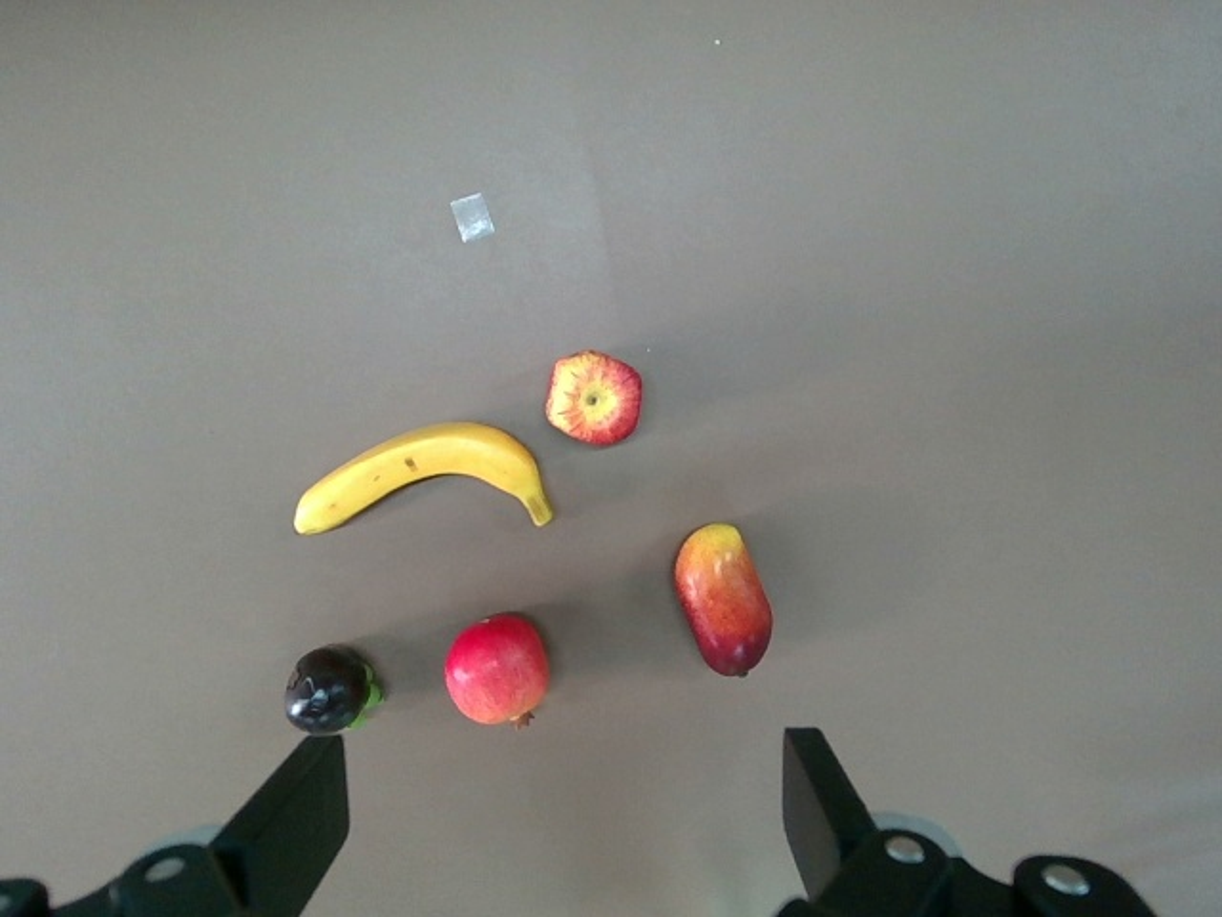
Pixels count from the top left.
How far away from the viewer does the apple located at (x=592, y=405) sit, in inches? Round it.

Depth: 20in.

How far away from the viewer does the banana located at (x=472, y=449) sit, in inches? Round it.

Depth: 21in.

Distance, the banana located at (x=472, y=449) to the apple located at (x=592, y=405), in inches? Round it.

I get 4in.

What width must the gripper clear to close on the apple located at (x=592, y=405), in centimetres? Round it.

Roughly 6cm.

